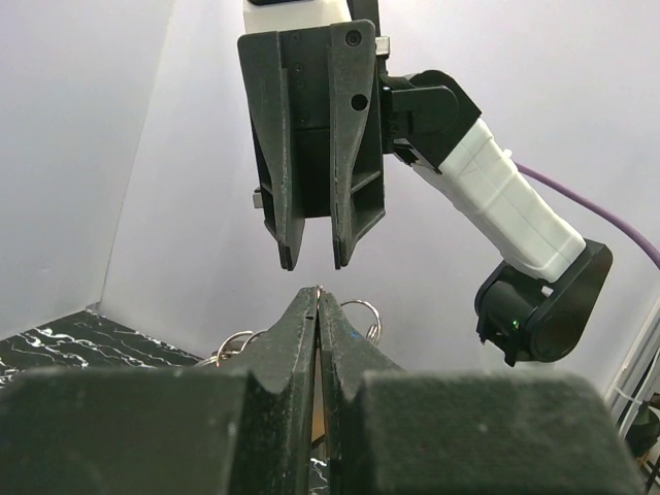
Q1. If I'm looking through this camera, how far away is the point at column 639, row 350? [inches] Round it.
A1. 27 in.

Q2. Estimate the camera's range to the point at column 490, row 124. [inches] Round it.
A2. 28 in.

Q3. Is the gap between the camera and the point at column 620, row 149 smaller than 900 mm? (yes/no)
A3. Yes.

